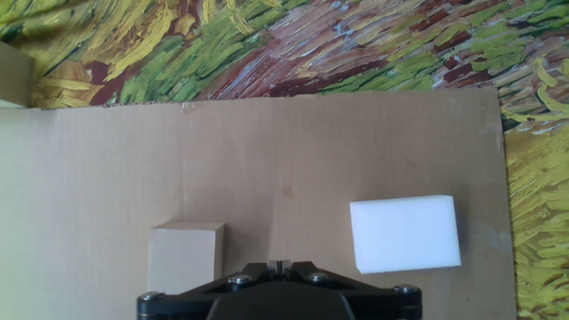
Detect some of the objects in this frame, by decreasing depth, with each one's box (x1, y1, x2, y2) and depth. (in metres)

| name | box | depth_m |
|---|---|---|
| brown cardboard box | [0, 88, 516, 320] | 0.427 |
| brown cardboard box | [0, 41, 34, 108] | 0.410 |
| white foam block | [350, 196, 461, 274] | 0.397 |
| white foam block | [148, 221, 223, 294] | 0.365 |

